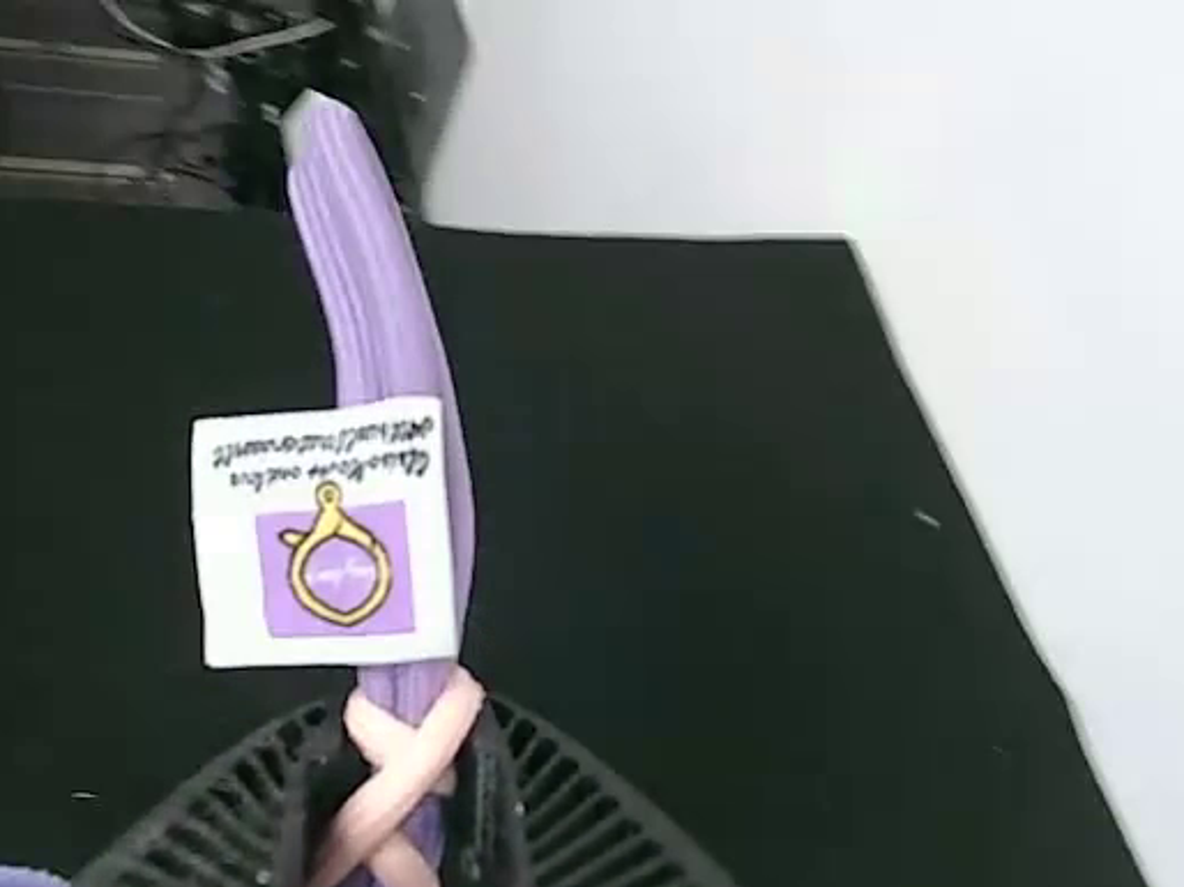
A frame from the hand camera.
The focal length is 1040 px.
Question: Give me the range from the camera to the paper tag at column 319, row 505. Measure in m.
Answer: The paper tag at column 319, row 505 sits about 0.122 metres away.

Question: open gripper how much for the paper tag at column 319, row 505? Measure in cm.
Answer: I'd estimate 3.0 centimetres.

